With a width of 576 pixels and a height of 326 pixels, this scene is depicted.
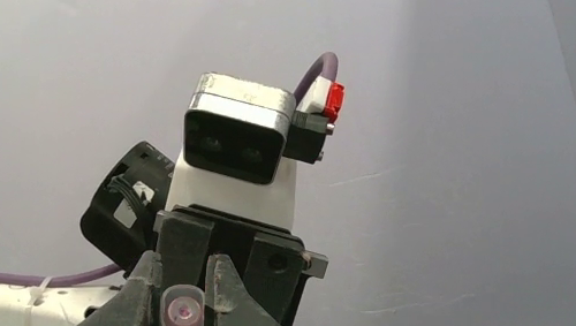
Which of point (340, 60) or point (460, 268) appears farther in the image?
point (460, 268)

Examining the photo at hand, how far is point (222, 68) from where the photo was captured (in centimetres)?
66.3

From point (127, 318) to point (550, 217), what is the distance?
2.642 ft

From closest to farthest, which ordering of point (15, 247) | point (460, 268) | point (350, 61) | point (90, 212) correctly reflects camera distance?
point (90, 212) < point (15, 247) < point (350, 61) < point (460, 268)

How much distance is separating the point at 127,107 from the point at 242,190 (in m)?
0.477

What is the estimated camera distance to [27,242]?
0.615 m

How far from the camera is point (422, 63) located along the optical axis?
0.724m

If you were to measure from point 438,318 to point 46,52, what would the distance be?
65.7cm

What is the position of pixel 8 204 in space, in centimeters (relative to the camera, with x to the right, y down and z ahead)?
(-36.6, 5.3, 60.8)

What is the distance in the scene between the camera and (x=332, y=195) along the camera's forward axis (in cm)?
70.5

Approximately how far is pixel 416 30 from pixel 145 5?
36.2 centimetres

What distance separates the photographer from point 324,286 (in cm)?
70.8

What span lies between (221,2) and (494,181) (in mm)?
456

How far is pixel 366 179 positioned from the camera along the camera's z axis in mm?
715

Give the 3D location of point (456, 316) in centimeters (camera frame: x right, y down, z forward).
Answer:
(24.4, 22.6, 75.6)

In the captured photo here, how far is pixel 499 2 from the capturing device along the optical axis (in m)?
0.745

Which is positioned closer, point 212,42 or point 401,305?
point 212,42

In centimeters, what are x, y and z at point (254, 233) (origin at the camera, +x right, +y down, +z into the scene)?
(-1.4, 2.8, 20.0)

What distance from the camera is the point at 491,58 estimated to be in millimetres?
747

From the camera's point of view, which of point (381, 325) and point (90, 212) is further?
point (381, 325)

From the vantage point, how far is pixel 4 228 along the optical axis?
608 millimetres

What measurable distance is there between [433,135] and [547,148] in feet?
0.570

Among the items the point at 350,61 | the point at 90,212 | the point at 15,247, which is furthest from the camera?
the point at 350,61
